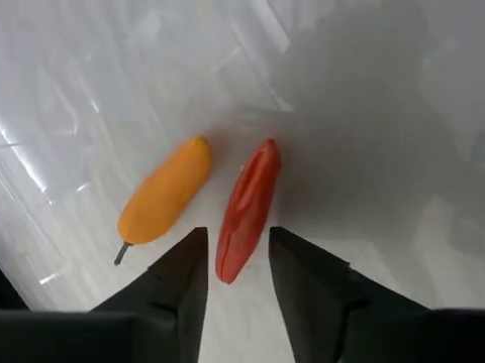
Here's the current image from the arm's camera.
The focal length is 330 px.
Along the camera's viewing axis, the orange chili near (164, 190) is 114 mm out.
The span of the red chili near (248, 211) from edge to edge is 13 mm.
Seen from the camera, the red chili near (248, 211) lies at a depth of 102 mm.
